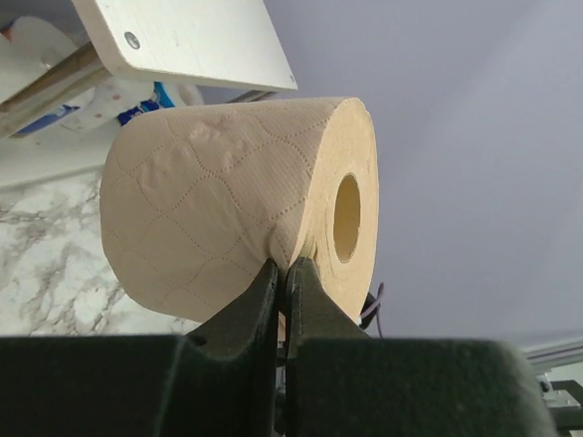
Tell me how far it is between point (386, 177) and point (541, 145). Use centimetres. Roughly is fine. 31cm
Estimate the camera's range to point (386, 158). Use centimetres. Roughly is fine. 83cm
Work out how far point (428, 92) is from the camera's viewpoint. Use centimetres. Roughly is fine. 77cm
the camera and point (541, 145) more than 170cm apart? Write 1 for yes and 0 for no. 0
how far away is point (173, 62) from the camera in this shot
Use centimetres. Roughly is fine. 31cm
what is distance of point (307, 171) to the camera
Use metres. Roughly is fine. 0.14m
